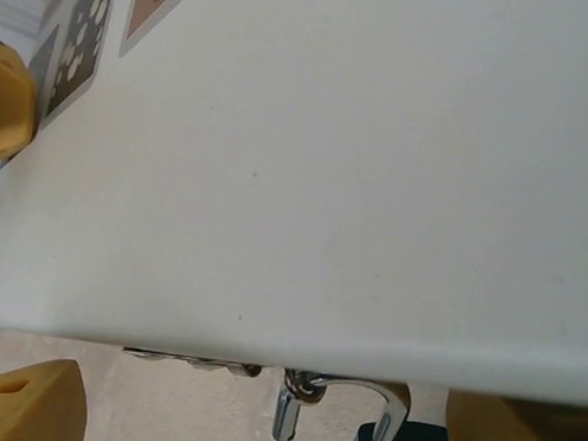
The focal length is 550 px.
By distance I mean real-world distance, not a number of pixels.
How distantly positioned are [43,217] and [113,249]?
1.62 inches

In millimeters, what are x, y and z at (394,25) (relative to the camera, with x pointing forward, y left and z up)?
(40, -7, 14)

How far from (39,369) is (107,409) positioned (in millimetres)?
188

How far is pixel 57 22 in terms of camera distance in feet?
0.502

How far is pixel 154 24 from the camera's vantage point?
0.270ft

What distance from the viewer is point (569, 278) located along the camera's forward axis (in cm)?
2.6

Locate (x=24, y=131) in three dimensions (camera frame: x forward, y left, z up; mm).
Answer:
(135, 69, 23)

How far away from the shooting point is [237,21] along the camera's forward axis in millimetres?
60

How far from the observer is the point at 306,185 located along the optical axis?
0.043m

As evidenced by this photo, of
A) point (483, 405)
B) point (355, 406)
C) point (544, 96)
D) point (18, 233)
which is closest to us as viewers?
point (544, 96)

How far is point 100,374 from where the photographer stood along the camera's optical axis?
272 millimetres

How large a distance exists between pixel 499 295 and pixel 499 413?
0.191 ft

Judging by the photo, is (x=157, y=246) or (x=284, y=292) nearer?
(x=284, y=292)

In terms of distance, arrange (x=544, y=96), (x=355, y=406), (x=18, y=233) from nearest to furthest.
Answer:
(x=544, y=96) < (x=18, y=233) < (x=355, y=406)

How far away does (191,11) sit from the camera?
0.072 meters

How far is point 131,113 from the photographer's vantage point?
81mm

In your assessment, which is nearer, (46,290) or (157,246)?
(157,246)

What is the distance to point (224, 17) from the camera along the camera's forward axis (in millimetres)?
63

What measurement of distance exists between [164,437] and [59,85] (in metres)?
0.142

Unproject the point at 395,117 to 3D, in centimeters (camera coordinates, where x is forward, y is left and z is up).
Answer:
(3.7, -0.7, 0.7)

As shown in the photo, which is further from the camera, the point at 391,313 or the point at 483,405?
the point at 483,405

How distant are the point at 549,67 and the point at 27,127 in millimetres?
135

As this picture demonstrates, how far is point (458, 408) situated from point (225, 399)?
4.29 inches
